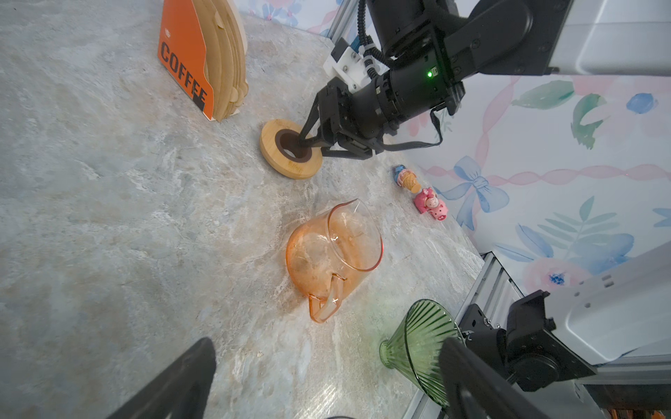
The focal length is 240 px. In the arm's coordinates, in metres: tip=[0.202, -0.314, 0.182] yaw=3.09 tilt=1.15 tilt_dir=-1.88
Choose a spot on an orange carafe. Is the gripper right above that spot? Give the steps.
Orange carafe: at (334, 275)
Where the gripper would land: (234, 375)
Offset right in the image ≈ 0.063 m
Offset up in the image ≈ 0.075 m
Image right, in the arm's axes = (cos(yaw), sin(yaw)) = (cos(3.09), sin(3.09)) = (-0.999, 0.052)
Image up, in the arm's axes = (-sin(yaw), cos(yaw)) = (-0.052, -0.999)
Move = offset right * image right + offset up * image up = 0.063 * (-0.999, 0.052) + 0.075 * (-0.052, -0.999) = (-0.067, -0.072) m
New position = tip + move = (0.202, -0.314) + (-0.067, -0.072) = (0.135, -0.386) m
Length of the move = sqrt((-0.067)^2 + (-0.072)^2) = 0.098 m
Lined up (within 0.02 m)? 0.098 >= 0.02, so no
